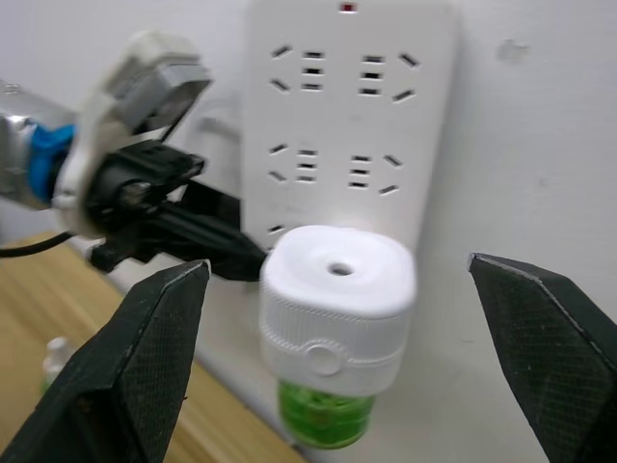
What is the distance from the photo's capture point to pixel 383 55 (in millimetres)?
161

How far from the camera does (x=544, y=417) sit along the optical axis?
7.2 centimetres

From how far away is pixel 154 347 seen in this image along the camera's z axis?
2.71 inches

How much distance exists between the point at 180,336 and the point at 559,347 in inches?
2.93

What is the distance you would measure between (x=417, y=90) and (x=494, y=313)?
108 mm

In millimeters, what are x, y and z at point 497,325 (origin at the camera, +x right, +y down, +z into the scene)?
(46, 22, 90)

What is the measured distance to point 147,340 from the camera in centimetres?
6.6

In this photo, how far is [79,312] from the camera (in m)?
0.460

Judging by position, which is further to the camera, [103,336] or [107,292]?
[107,292]

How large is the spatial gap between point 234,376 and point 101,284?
0.234m

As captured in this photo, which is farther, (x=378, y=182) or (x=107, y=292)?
(x=107, y=292)

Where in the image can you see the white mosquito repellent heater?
(336, 298)

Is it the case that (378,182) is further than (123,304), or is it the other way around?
(378,182)

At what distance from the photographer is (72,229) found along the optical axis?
0.665 ft

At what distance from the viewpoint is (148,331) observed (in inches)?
2.65

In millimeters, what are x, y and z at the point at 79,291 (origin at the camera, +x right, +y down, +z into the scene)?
(-297, 77, 488)

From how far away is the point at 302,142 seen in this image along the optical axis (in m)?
0.186

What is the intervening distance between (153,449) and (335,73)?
6.08 inches
